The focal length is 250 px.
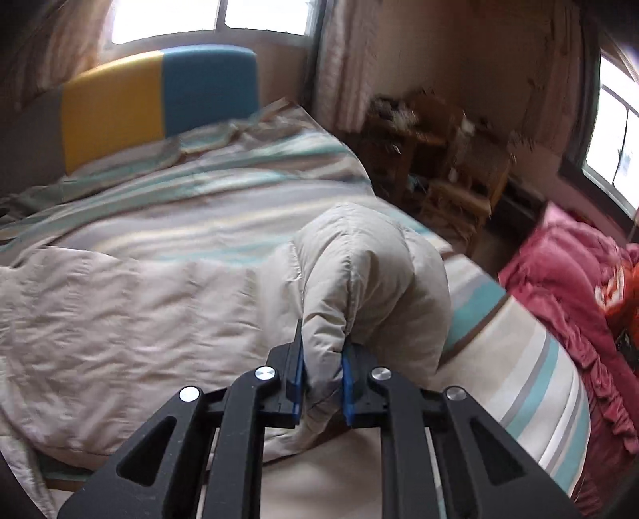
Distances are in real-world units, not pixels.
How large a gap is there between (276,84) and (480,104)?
1.877 m

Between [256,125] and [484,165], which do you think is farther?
[484,165]

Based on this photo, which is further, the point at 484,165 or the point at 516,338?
the point at 484,165

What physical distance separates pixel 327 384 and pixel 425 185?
5.391 feet

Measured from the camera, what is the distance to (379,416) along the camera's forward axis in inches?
2.52

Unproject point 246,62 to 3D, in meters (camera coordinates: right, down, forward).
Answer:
(-0.284, -0.799, 0.674)

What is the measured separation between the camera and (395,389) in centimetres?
6.8

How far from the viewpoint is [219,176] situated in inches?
19.10

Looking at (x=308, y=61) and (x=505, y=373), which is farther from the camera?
(x=308, y=61)

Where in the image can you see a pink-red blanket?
(566,288)

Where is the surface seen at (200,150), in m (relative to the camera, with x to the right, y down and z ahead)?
(-0.369, -0.368, 0.638)

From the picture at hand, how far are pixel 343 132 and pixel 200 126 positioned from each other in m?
0.796

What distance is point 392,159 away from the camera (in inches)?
52.38

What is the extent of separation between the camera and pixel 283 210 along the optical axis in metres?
0.320

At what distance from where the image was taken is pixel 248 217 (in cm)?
29.6

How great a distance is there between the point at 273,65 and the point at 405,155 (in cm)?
87.3

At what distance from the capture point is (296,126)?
0.686 metres

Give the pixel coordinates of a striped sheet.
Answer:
(208, 199)

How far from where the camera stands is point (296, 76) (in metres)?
1.014
